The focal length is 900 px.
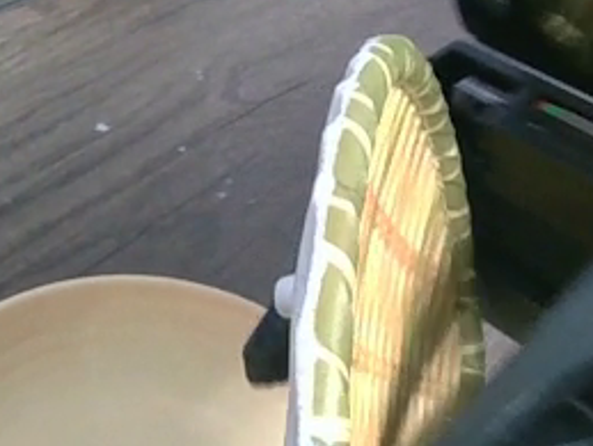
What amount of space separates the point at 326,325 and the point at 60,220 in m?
0.269

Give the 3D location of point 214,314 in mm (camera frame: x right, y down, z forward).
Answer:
(-29, 33, 320)

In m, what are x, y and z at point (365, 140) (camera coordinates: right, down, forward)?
(0.009, -0.011, 0.119)

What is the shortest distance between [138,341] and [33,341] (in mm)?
34

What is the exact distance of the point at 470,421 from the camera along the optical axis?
0.567 feet

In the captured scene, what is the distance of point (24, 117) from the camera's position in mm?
370

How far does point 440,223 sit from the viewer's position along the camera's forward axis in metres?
0.204

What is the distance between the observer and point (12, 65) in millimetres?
383

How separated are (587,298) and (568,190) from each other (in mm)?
32

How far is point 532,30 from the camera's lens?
0.190 m

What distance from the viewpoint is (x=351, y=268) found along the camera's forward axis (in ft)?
0.352

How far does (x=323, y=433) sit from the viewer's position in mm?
92

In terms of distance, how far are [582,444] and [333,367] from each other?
0.108 metres

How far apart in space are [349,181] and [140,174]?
27.5 centimetres

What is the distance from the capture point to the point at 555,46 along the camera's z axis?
190 mm

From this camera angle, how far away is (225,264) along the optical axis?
372 millimetres

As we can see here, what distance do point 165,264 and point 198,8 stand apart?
0.153 m

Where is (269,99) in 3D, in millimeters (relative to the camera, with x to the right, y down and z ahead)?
(-13, -59, 436)

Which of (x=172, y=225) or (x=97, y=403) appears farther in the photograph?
(x=172, y=225)
